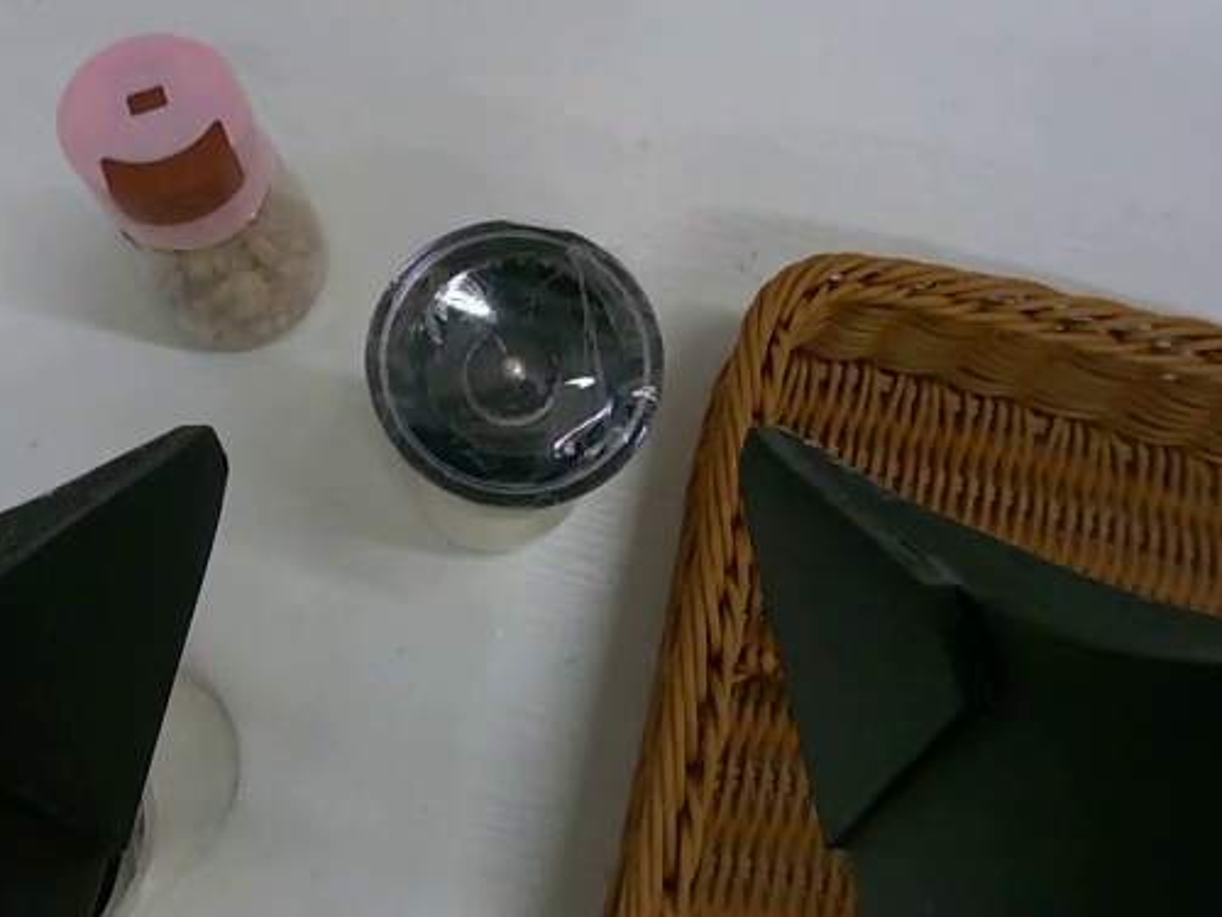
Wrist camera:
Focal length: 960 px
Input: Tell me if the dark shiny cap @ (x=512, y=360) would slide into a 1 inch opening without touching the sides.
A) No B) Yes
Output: A) No
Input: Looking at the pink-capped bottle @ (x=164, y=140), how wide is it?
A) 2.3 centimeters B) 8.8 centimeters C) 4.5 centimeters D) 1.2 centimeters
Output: C) 4.5 centimeters
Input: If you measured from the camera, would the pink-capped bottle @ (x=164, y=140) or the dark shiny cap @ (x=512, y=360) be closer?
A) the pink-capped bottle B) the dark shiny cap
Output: B) the dark shiny cap
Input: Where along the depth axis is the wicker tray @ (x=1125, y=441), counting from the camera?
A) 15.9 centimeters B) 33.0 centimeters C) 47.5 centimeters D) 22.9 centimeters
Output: B) 33.0 centimeters
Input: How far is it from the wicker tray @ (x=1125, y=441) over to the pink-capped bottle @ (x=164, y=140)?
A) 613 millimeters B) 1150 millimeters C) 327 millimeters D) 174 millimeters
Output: C) 327 millimeters
